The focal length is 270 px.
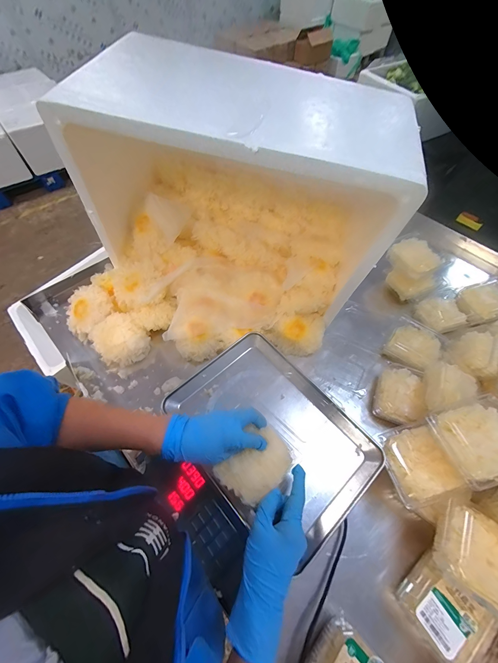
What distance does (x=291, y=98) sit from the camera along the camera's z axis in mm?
449

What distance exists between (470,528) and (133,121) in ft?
2.418

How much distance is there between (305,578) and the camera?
1.517 feet

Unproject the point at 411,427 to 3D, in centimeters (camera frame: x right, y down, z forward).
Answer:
(28.8, 17.1, 48.0)

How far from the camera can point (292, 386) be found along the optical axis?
507mm

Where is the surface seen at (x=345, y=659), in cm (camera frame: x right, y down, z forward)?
(12.8, 43.3, 35.7)

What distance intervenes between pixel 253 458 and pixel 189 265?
0.452 meters

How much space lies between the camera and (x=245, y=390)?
510 mm

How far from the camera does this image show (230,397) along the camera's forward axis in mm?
500

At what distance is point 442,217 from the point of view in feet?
4.796

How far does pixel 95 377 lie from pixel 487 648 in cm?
79.2

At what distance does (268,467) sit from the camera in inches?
15.51

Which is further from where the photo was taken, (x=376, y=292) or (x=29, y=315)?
(x=29, y=315)

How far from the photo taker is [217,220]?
71.9cm

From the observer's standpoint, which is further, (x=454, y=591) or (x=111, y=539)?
(x=454, y=591)

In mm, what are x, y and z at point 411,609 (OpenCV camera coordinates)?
(236, 403, 391)

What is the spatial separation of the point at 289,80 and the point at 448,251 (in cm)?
73.4

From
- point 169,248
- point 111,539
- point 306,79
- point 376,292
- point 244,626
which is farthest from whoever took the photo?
point 376,292

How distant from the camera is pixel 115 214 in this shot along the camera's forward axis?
0.977 m

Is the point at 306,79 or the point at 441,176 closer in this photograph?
the point at 306,79

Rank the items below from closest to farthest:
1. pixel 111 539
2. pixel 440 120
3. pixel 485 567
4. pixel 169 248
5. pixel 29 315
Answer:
1. pixel 111 539
2. pixel 485 567
3. pixel 169 248
4. pixel 29 315
5. pixel 440 120

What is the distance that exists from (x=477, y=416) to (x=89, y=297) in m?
0.803

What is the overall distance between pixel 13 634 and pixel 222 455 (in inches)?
9.35
